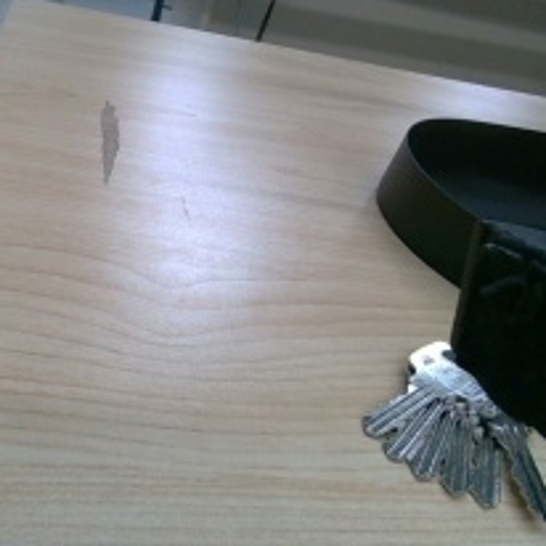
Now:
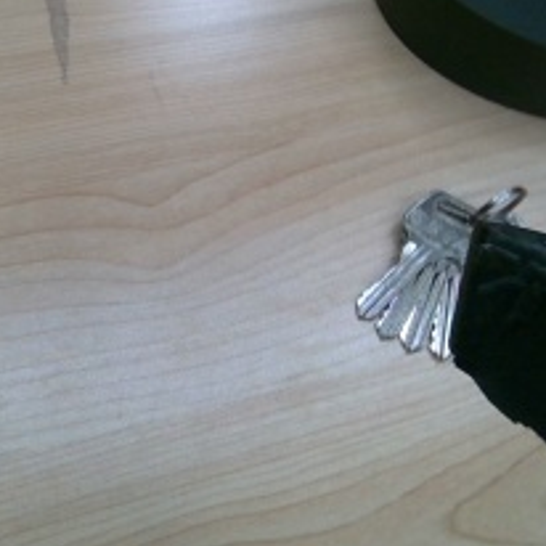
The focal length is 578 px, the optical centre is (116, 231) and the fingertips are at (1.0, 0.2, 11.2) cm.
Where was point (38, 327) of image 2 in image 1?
[30, 348]
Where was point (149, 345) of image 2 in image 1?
[144, 397]
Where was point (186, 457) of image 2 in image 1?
[165, 515]
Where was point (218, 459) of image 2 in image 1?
[202, 529]
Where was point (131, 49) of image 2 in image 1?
[167, 179]
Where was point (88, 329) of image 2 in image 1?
[81, 365]
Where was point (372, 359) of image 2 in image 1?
[379, 475]
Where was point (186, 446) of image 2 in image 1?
[167, 504]
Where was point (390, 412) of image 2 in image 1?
[400, 533]
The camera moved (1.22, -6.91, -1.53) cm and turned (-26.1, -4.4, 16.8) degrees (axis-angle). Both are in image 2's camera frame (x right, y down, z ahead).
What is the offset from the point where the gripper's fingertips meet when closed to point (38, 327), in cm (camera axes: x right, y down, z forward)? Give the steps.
Same point in image 1: (30, 348)
Lens distortion: small
Without the rotation = (30, 348) rotated by (26.1, 4.4, -16.8) degrees = (73, 97)
Disparity in y = 97 - 327 = -230 px
Pixels from centre = 97 - 231 = -134 px
Depth = (focal length × move down - pixels from centre × move ahead) / disparity = (578 × (-6.91) - (-134) × (-1.53)) / (-230) = (-3993.98 - 205.02) / (-230) = -4199 / (-230) = 18.3 cm
Right of the camera = (x - centre x) × depth / focal length = (38 - 116) × 18.3 / 578 = -2.5 cm
Down from the camera = (y - centre y) × depth / focal length = (327 - 231) × 18.3 / 578 = 3.0 cm
Offset = (right, down, depth) - fingertips = (-2.5, 3.0, 18.3) - (1.0, 0.2, 11.2) = (-3.5, 2.8, 7.1) cm
Is that point where the fingertips would close? no
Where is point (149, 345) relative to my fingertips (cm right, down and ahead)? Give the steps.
Same point in image 1: (144, 397)
Lens distortion: small
Without the rotation = (144, 397) rotated by (26.1, 4.4, -16.8) degrees = (196, 110)
Disparity in y = 110 - 345 = -235 px
Pixels from centre = 110 - 231 = -121 px
Depth = (focal length × move down - pixels from centre × move ahead) / disparity = (578 × (-6.91) - (-121) × (-1.53)) / (-235) = (-3993.98 - 185.13) / (-235) = -4179.11 / (-235) = 17.8 cm
Right of the camera = (x - centre x) × depth / focal length = (149 - 116) × 17.8 / 578 = 1.0 cm
Down from the camera = (y - centre y) × depth / focal length = (345 - 231) × 17.8 / 578 = 3.5 cm
Offset = (right, down, depth) - fingertips = (1.0, 3.5, 17.8) - (1.0, 0.2, 11.2) = (0.0, 3.3, 6.6) cm
Is that point where the fingertips would close? no
